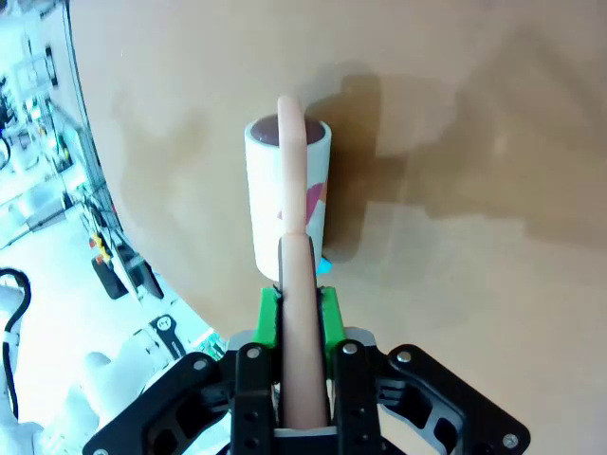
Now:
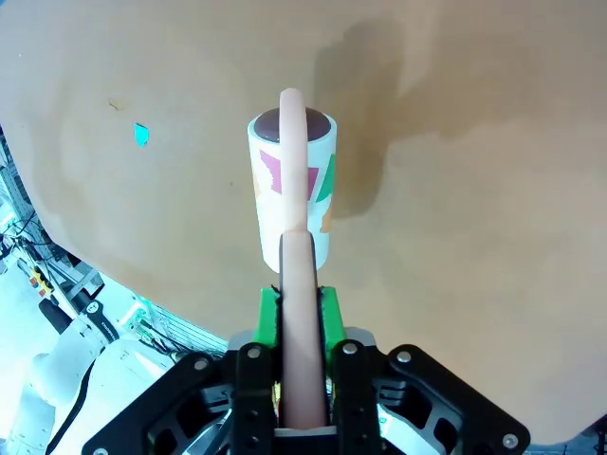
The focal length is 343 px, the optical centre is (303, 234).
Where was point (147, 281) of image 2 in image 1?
hidden
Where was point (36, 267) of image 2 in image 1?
[99, 232]
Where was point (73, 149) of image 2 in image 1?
[190, 200]
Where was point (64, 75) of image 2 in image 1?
[196, 114]
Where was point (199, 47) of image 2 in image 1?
[480, 234]
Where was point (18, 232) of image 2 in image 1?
[86, 196]
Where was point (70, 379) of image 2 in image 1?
[125, 393]
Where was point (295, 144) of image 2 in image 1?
moved
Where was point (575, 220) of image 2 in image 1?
out of view
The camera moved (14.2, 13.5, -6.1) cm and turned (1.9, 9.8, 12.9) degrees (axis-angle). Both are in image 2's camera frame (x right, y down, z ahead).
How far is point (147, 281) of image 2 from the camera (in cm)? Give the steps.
Match in image 1: hidden, so can't triangulate
Depth ~ 53.2 cm
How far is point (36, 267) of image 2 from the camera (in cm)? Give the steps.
Match in image 1: (99, 232)
Lens distortion: too large to triangulate
Depth ~ 149.9 cm
